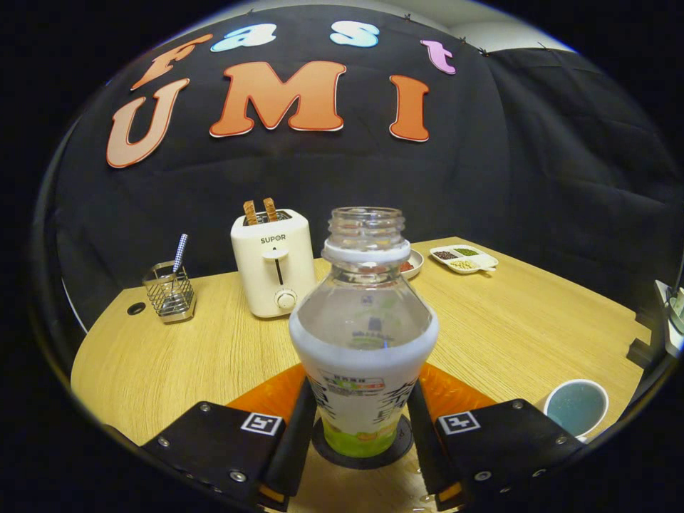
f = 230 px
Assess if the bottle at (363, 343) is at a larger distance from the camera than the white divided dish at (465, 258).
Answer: nope
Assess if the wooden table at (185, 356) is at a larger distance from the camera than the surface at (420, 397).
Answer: yep
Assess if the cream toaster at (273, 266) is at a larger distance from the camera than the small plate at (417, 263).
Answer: nope
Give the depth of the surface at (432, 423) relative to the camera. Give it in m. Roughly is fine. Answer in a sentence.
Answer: The estimated depth of the surface at (432, 423) from the camera is 0.06 meters.
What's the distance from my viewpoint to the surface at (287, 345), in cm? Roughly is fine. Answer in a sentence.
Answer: The surface at (287, 345) sits 30 centimeters from the camera.
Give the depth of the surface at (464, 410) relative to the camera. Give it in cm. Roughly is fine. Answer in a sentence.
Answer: The distance from the camera to the surface at (464, 410) is 7 centimeters.
